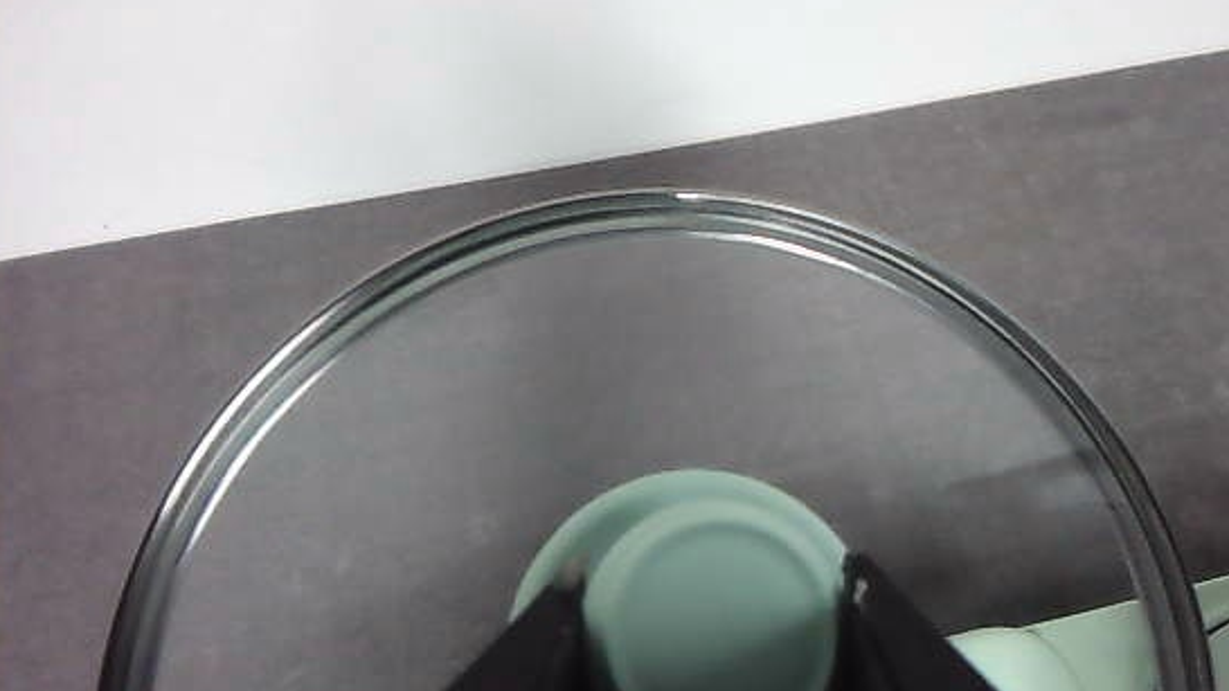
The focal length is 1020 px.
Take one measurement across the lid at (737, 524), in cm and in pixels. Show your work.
True span ≈ 14.8 cm
Endpoints: (146, 545), (1156, 510)
Span in pixels = √((1156 - 146)² + (545 - 510)²) = 1011 px
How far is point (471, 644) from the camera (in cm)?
46.2
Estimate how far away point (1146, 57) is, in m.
0.637
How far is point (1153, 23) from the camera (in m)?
0.613
